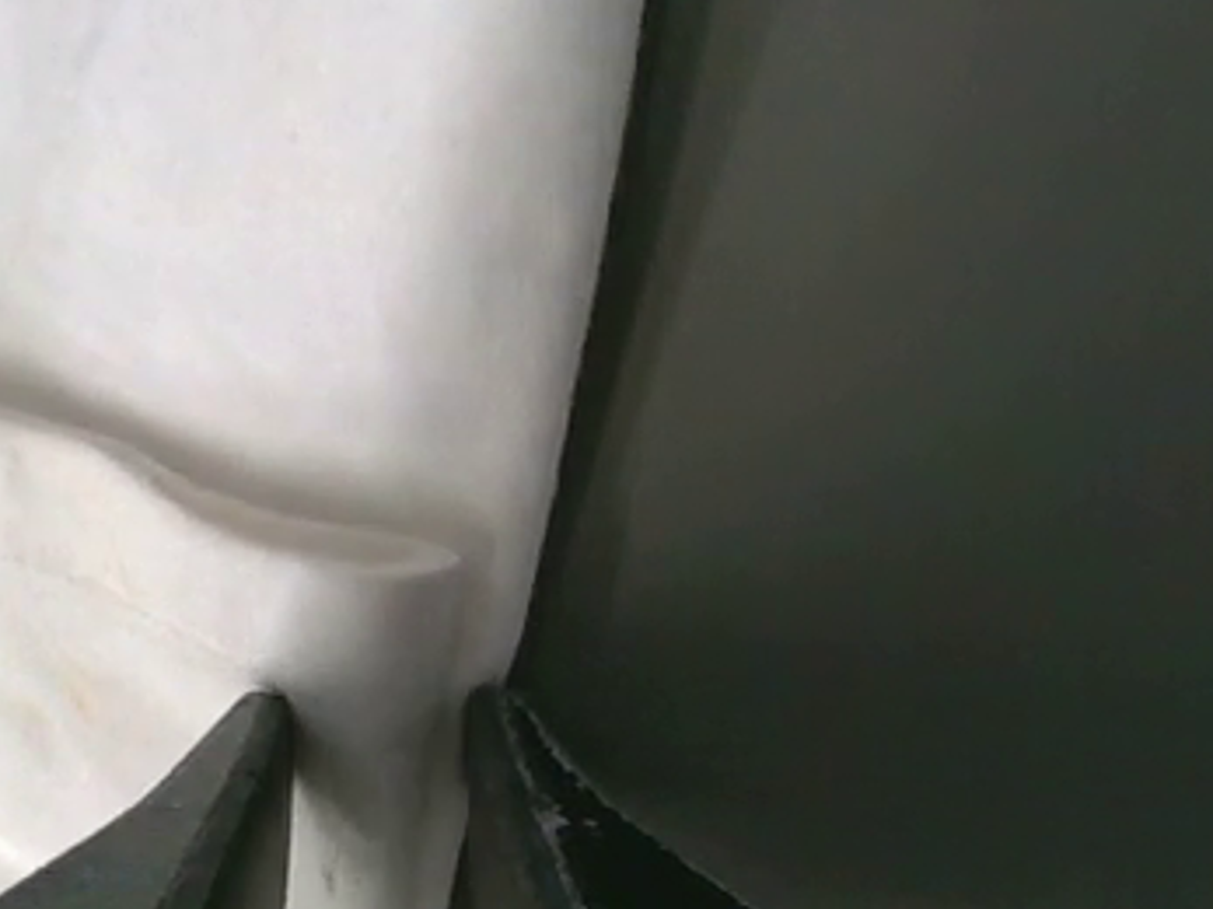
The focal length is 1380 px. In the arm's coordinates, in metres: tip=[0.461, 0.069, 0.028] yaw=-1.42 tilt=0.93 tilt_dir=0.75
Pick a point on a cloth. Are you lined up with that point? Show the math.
Cloth: at (19, 180)
Where the gripper would land if lowered straight down: (378, 725)
Offset right in the picture ≈ -0.054 m
Offset up in the picture ≈ 0.061 m
Picture right, in the arm's axes = (cos(yaw), sin(yaw)) = (cos(-1.42), sin(-1.42)) = (0.150, -0.989)
Picture up, in the arm's axes = (-sin(yaw), cos(yaw)) = (0.989, 0.150)
Move = offset right * picture right + offset up * picture up = -0.054 * (0.150, -0.989) + 0.061 * (0.989, 0.150) = (0.052, 0.063) m
New position = tip + move = (0.461, 0.069) + (0.052, 0.063) = (0.513, 0.132) m
Distance to move = sqrt(0.052^2 + 0.063^2) = 0.082 m
Lined up (within 0.02 m)? 0.082 >= 0.02, so no
